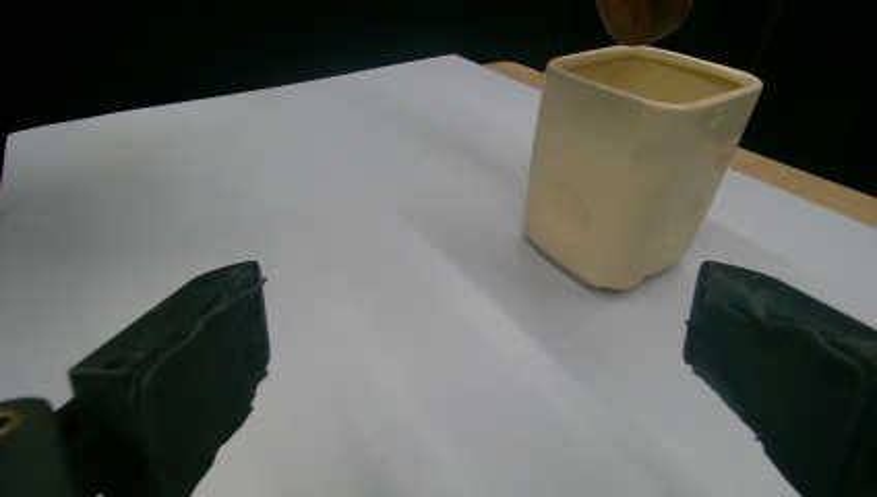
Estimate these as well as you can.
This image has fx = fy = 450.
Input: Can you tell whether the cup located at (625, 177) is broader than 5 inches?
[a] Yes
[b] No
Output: b
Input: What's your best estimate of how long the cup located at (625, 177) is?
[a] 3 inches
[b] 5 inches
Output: b
